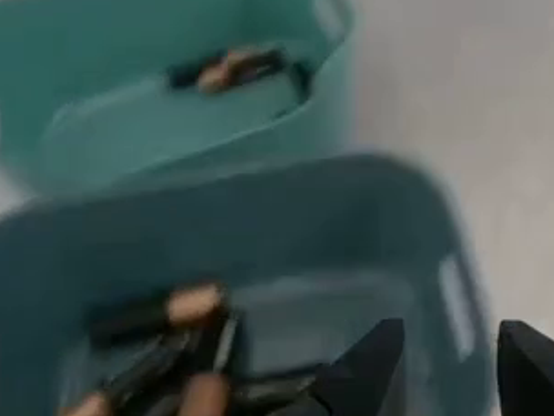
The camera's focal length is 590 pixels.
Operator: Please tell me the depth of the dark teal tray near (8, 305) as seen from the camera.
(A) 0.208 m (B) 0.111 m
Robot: A
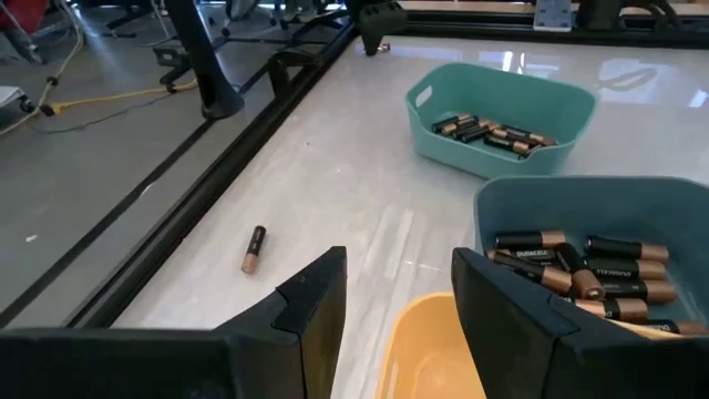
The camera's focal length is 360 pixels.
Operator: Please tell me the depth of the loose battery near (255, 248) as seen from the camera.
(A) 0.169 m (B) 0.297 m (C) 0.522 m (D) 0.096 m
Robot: B
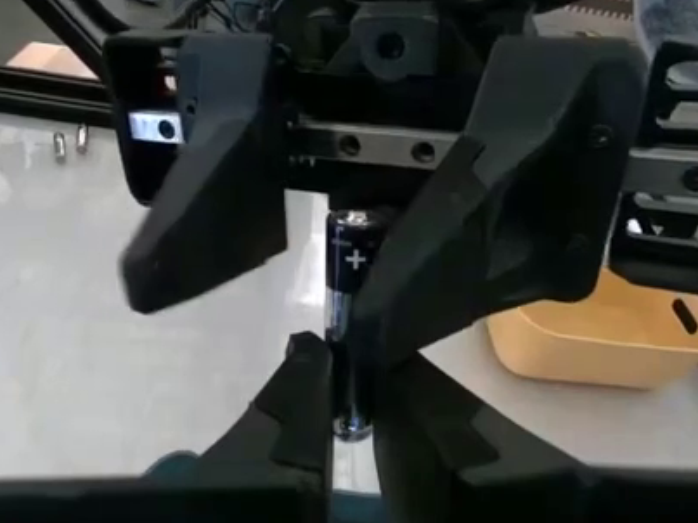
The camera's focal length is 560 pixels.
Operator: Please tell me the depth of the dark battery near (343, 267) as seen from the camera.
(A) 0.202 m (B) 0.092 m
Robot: B
